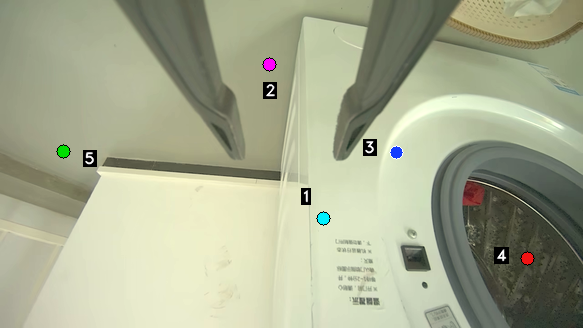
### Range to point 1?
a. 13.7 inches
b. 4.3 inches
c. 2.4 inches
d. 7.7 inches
d

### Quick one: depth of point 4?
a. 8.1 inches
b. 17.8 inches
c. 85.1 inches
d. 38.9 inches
b

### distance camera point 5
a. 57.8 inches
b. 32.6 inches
b

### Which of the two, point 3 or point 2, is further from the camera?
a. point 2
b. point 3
a

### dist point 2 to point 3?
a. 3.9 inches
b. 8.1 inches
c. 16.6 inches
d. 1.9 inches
c

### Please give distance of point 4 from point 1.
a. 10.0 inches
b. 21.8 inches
b

